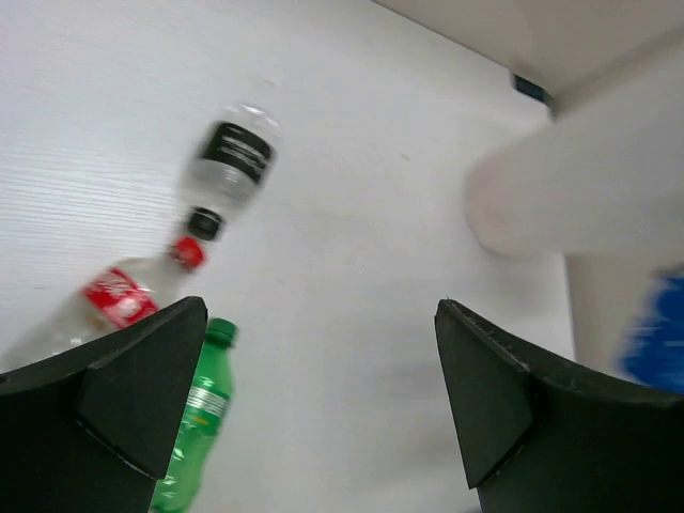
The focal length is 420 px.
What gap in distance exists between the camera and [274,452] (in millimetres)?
420

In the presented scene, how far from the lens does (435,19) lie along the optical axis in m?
0.646

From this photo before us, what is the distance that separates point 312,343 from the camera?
461 mm

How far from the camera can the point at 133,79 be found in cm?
38.8

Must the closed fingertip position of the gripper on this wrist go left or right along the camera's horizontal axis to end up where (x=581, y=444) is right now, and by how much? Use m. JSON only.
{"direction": "right", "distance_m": 0.042}

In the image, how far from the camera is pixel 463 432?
118 millimetres

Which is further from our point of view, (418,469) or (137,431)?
(418,469)

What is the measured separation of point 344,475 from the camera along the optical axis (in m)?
0.462

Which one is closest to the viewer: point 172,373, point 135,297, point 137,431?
point 137,431

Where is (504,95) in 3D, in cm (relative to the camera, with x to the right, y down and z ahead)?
(30.4, -29.3, 74.1)

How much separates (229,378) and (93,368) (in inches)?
11.58

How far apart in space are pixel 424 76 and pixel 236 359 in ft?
1.598

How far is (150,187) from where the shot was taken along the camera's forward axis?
1.262 ft

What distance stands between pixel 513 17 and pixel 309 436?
675 mm

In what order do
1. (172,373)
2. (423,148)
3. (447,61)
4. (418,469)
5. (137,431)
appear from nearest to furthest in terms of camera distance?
(137,431) → (172,373) → (418,469) → (423,148) → (447,61)

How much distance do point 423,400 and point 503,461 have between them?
1.574ft

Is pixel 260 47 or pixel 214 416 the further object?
pixel 260 47

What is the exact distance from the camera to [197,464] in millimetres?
331

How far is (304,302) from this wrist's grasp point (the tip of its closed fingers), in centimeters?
31.4

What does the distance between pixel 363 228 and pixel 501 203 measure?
0.693 ft

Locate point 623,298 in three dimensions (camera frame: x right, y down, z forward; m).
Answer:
(0.518, 0.068, 0.743)

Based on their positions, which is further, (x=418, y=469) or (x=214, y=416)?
(x=418, y=469)

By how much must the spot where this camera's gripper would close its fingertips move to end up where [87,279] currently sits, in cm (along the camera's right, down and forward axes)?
(-20.0, -0.1, 19.7)

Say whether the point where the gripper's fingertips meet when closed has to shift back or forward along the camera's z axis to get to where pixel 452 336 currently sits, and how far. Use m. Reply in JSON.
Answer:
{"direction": "back", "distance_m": 0.021}

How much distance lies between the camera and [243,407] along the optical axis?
408 millimetres

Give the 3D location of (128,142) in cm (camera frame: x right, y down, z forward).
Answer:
(-18.7, -10.7, 37.9)

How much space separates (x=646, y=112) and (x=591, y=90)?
46.4 cm
